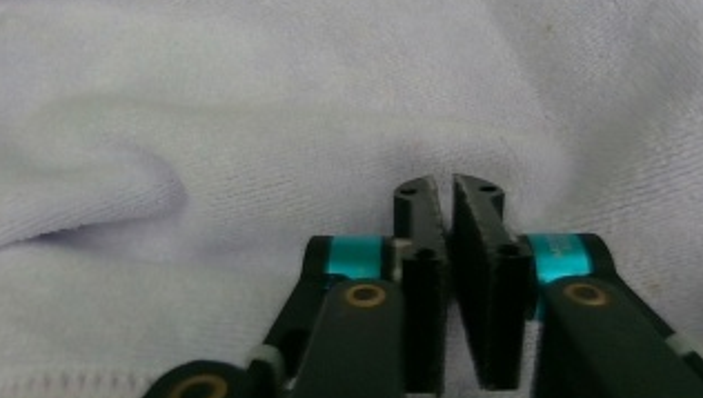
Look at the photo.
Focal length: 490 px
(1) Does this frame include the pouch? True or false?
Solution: false
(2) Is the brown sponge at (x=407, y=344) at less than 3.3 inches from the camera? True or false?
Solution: not in view
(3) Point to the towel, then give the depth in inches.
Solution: (x=256, y=76), 6.9 inches
